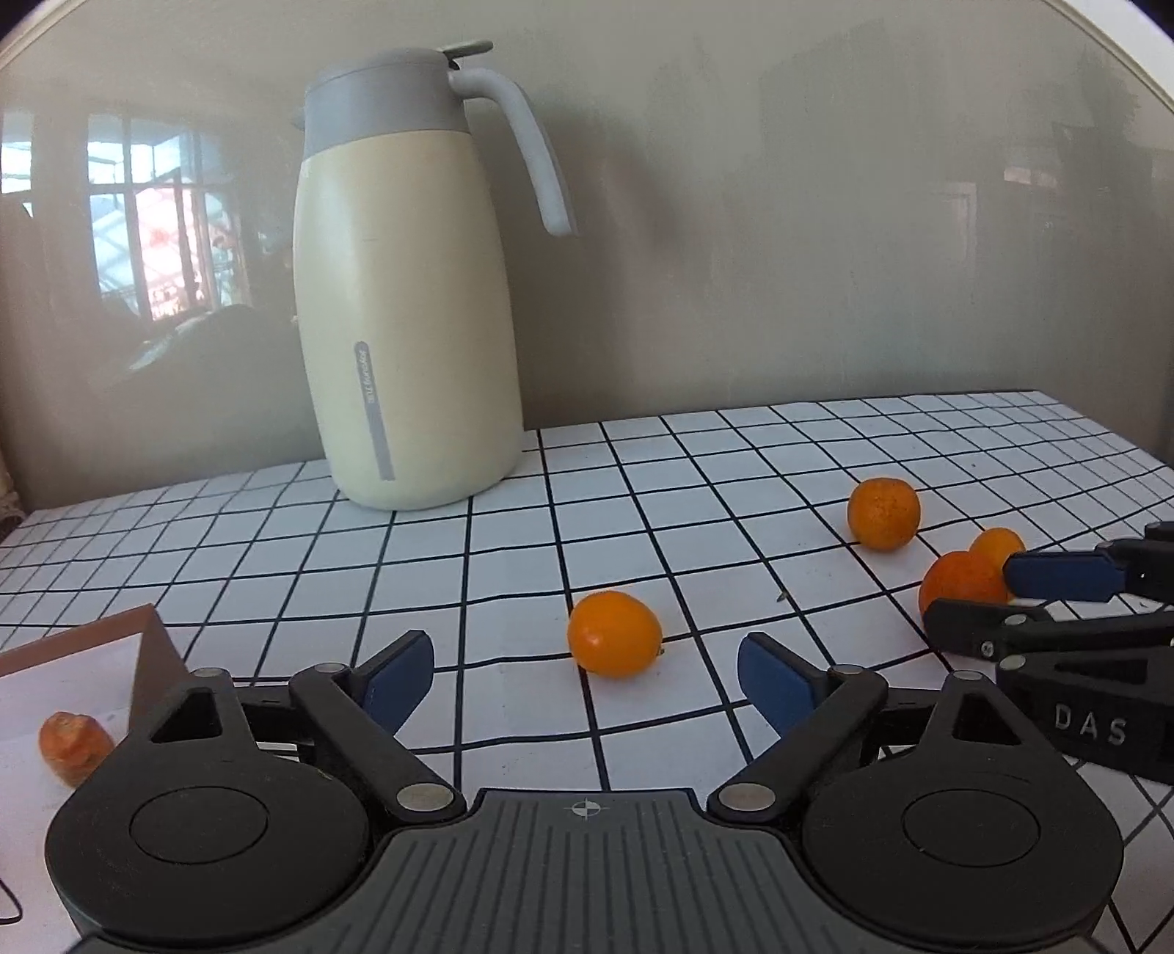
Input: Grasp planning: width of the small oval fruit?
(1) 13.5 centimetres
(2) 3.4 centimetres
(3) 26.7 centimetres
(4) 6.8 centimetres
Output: (2)
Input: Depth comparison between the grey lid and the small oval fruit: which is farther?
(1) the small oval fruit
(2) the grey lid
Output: (2)
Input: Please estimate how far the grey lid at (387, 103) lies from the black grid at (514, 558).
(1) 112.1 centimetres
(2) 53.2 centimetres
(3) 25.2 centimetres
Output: (3)
